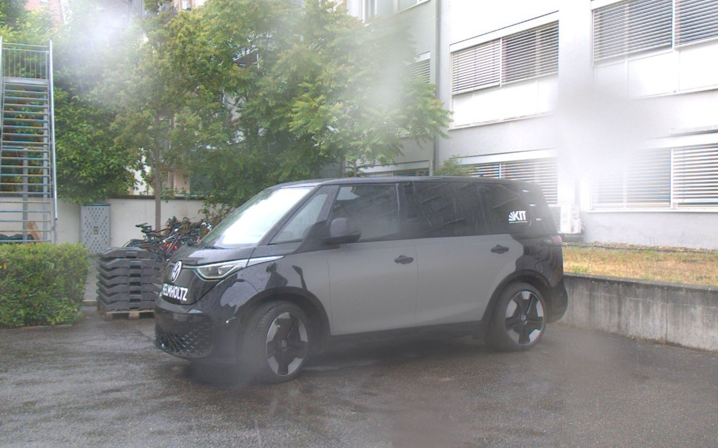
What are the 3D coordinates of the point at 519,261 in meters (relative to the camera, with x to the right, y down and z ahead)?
(1.79, 0.39, 8.47)

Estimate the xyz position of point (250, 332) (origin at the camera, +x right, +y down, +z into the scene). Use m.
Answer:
(-1.00, 0.95, 7.00)

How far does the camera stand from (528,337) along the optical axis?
8.59 metres

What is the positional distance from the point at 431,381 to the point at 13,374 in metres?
5.67

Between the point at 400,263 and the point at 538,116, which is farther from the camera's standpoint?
the point at 538,116

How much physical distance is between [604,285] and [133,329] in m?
6.29

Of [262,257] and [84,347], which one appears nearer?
[262,257]

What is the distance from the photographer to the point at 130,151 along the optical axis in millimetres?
19934

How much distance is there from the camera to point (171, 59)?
19305mm

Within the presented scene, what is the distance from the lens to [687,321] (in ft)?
28.2

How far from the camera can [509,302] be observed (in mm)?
8397

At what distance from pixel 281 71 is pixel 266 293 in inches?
514

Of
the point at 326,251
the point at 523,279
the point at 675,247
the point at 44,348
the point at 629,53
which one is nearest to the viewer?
the point at 326,251

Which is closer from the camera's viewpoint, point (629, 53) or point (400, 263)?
point (400, 263)

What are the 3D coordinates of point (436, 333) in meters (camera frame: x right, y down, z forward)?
(0.79, 1.07, 7.83)

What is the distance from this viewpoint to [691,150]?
48.8 ft

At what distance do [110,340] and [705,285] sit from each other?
23.5 ft

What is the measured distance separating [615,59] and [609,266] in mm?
7185

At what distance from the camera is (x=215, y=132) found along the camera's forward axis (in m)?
18.7

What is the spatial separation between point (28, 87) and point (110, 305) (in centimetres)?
1174

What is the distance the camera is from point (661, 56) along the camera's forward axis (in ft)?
51.1

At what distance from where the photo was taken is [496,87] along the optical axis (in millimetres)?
19965

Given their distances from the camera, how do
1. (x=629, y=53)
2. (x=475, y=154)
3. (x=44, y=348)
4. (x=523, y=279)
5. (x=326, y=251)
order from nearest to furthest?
1. (x=326, y=251)
2. (x=523, y=279)
3. (x=44, y=348)
4. (x=629, y=53)
5. (x=475, y=154)
